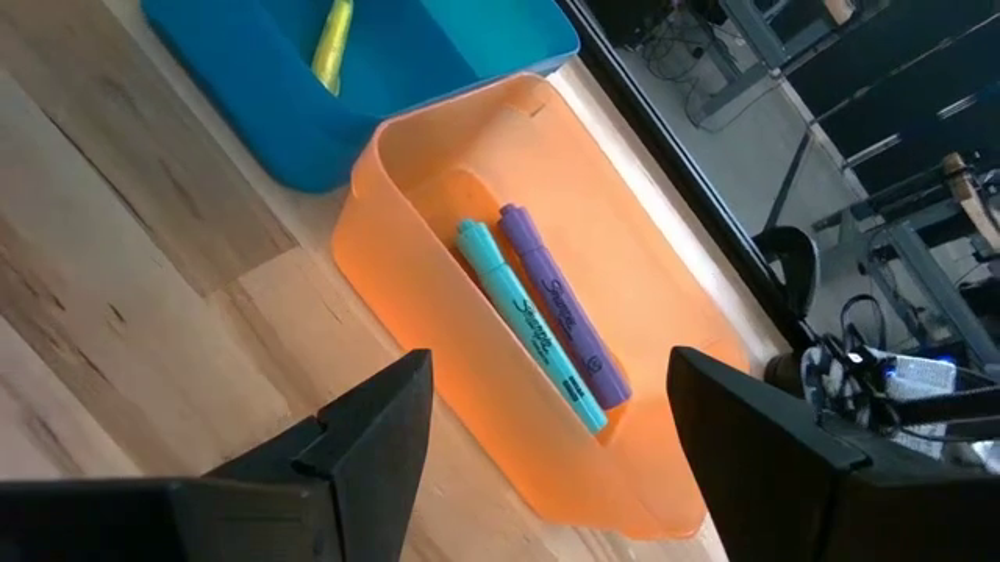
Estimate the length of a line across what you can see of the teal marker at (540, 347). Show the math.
Physical size ≈ 12.1 cm
Edges: (463, 222), (594, 433)
Apparent size = √((594 - 463)² + (433 - 222)²) = 248 px
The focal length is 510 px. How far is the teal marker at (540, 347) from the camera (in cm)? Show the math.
Depth = focal length · physical size / apparent size = 510 · 12.1 / 248 = 24.9 cm
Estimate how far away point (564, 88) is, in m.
0.400
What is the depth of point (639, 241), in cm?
27.1
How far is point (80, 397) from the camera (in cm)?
14.9
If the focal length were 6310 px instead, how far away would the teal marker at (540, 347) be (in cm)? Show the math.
Depth = focal length · physical size / apparent size = 6310 · 12.1 / 248 = 307.9 cm
